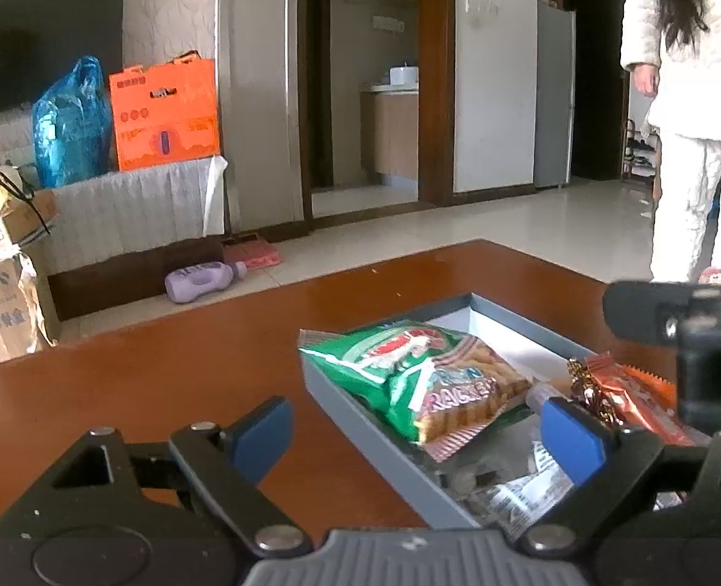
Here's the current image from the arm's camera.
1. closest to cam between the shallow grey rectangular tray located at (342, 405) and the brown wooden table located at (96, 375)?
the shallow grey rectangular tray
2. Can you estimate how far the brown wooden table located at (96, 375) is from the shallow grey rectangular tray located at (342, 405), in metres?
around 0.280 m
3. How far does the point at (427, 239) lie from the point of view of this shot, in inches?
around 89.6 in
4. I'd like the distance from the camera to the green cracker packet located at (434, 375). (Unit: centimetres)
around 23.7 cm
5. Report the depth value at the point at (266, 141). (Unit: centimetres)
around 217.0 cm
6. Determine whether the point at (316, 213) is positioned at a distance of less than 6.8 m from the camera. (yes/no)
yes
